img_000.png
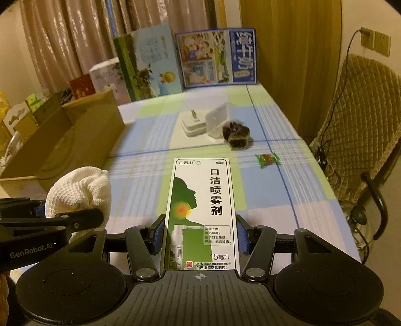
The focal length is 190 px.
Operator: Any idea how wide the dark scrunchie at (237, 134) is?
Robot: 0.057 m
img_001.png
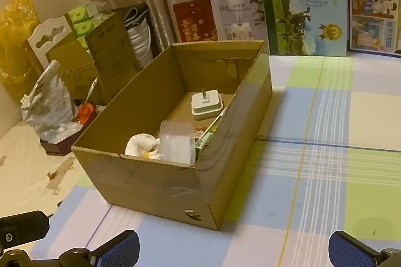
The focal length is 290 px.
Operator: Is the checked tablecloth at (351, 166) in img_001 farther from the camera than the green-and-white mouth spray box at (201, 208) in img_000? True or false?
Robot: True
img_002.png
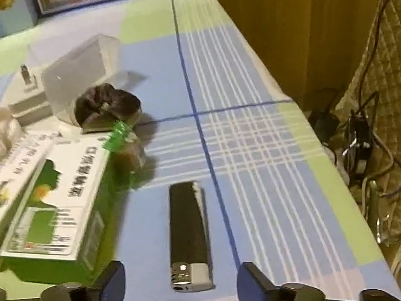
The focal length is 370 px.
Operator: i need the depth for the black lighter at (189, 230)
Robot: 0.234 m
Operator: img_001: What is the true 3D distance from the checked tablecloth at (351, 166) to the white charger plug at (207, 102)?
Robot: 0.305 m
